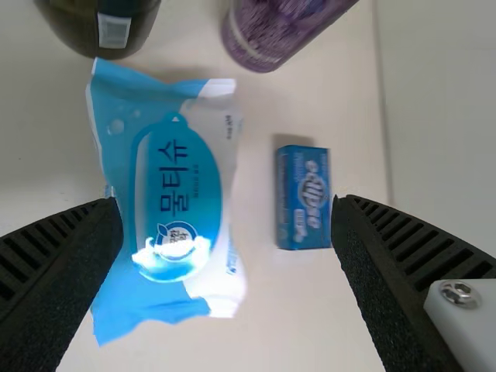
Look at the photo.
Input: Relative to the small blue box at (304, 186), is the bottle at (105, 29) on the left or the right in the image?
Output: left
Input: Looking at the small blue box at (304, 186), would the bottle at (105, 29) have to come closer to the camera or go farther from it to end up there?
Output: farther
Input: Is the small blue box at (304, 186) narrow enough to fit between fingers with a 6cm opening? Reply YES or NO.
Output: YES
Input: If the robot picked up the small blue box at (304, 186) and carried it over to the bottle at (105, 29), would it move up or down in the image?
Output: up
